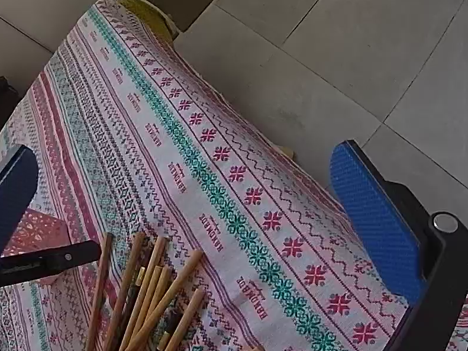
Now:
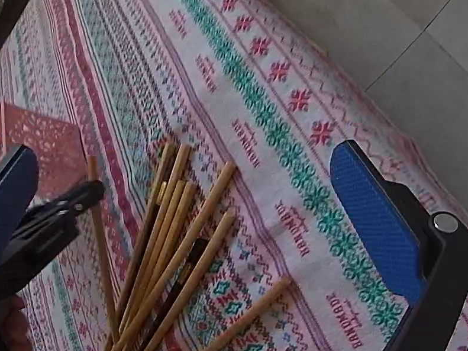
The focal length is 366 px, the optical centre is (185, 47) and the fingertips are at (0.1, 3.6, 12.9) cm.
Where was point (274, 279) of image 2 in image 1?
[240, 340]
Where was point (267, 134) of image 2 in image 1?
[228, 224]
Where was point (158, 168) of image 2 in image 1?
[137, 256]
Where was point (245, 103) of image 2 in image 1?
[210, 201]
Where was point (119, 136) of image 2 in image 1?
[104, 231]
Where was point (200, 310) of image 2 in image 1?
out of view
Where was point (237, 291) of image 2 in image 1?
out of view
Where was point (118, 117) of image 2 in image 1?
[102, 215]
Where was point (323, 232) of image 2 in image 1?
[277, 298]
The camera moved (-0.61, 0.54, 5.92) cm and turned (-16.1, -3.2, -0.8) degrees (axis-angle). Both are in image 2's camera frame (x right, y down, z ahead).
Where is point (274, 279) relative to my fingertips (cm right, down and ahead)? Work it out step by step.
In image 1: (240, 340)
Lens distortion: too large to triangulate
Depth by eye ≈ 19.3 cm
Right of the camera ≈ 5.6 cm
Down from the camera ≈ 14.7 cm
Offset = (right, down, depth) - fingertips = (5.6, 14.7, 19.3) - (0.1, 3.6, 12.9) = (5.5, 11.1, 6.4) cm
Between the fingers? no
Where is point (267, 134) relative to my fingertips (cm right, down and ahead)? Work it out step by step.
In image 1: (228, 224)
Lens distortion: large, but it has little effect on this depth
Without the rotation = (228, 224) rotated by (16.1, 3.2, 0.8) degrees = (243, 111)
Disparity in x = 243 - 267 = -24 px
Pixels from centre = 243 - 185 = 58 px
Depth = (focal length * move right - pixels from centre * move ahead) / disparity = (366 * (-0.61) - 58 * 5.92) / (-24) = (-223.26 - 343.36) / (-24) = -566.62 / (-24) = 23.6 cm
Right of the camera ≈ 5.5 cm
Down from the camera ≈ 5.8 cm
Offset = (right, down, depth) - fingertips = (5.5, 5.8, 23.6) - (0.1, 3.6, 12.9) = (5.4, 2.2, 10.7) cm
Between the fingers? no
